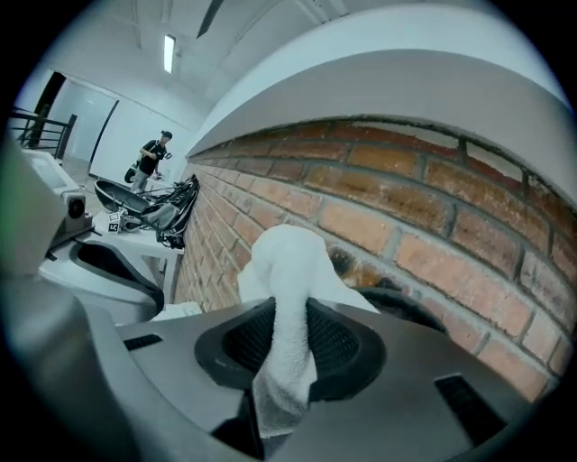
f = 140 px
depth from camera for the spot at (220, 279)
No need to be exact. Tell me briefly.
The scene depth at the spot at (220, 279) is 39 centimetres.
depth from camera for the spot at (241, 265)
No need to be exact. Tell me briefly.
The scene depth at the spot at (241, 265) is 34 centimetres.
depth from camera for the spot at (216, 215)
No need to be exact. Tell me briefly.
The scene depth at the spot at (216, 215) is 51 centimetres.
depth from camera for the spot at (216, 236)
No need to be exact. Tell me briefly.
The scene depth at the spot at (216, 236) is 46 centimetres.
